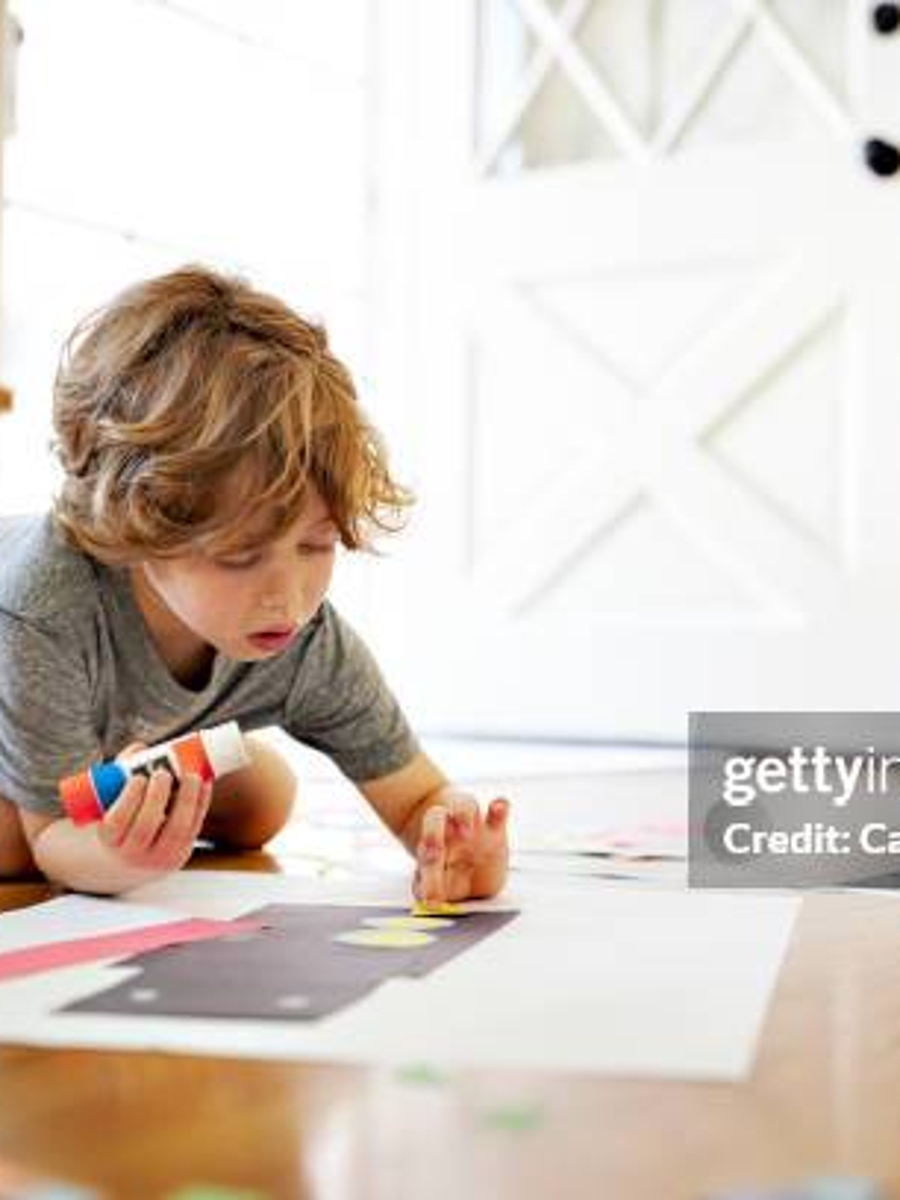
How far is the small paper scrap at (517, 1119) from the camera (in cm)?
53.5
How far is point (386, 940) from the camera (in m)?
0.813
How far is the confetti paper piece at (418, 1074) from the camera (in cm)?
57.7
